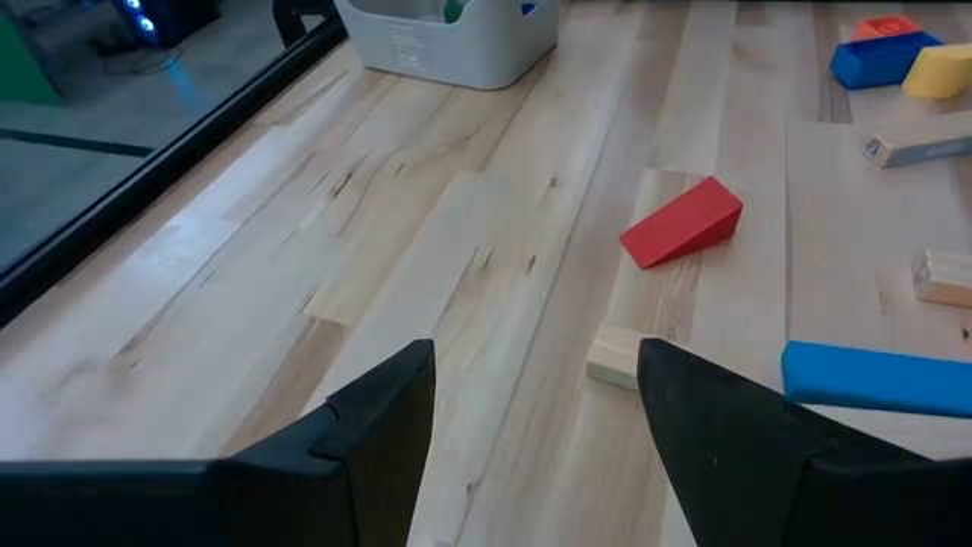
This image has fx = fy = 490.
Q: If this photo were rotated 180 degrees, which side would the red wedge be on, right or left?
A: left
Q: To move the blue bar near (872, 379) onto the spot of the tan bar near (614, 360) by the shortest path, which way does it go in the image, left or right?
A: left
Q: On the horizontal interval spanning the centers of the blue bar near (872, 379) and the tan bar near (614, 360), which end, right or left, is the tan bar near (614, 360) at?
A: left
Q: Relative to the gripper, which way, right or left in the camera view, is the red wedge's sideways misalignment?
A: right
